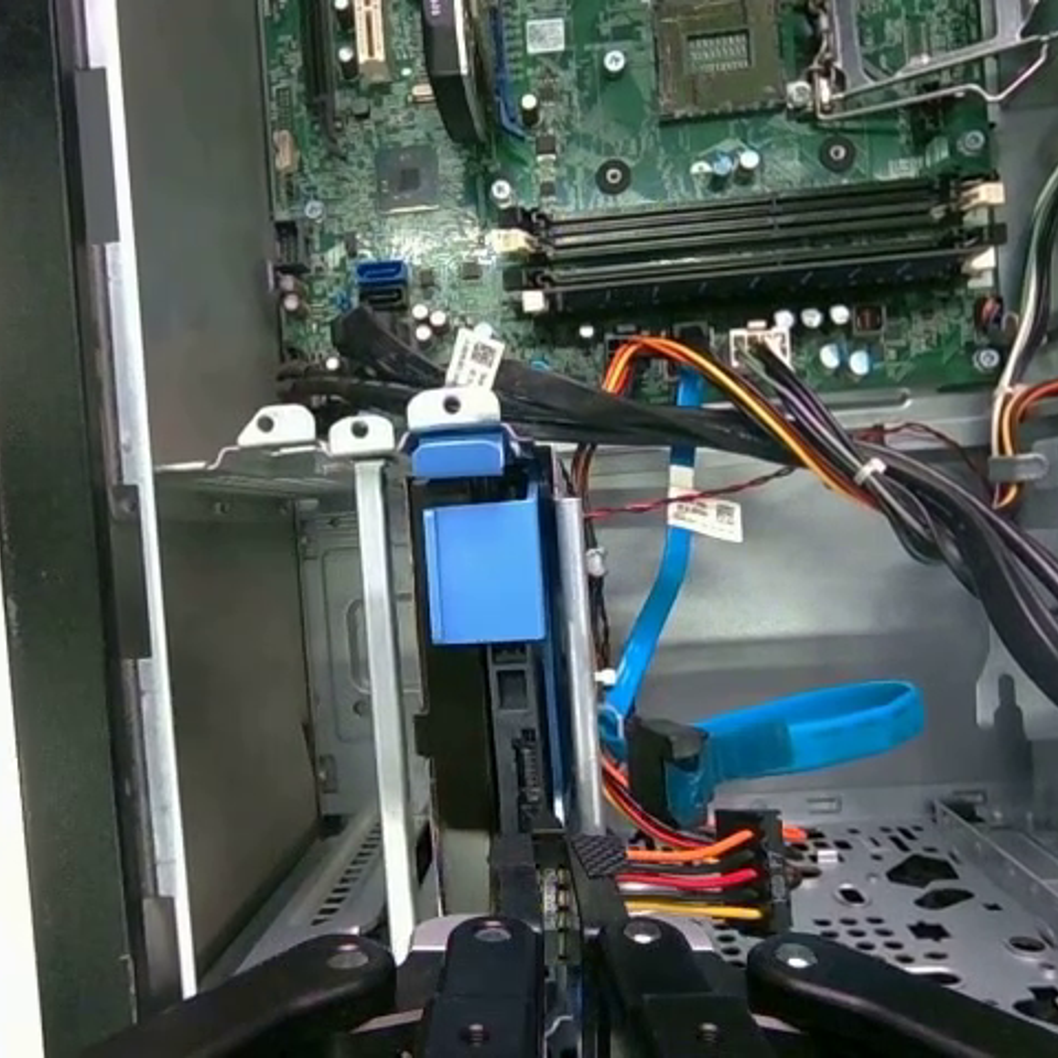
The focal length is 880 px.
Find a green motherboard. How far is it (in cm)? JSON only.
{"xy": [660, 122], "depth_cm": 29.8}
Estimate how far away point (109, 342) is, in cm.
15.9
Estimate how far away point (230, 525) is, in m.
0.254
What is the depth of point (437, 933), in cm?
12.0
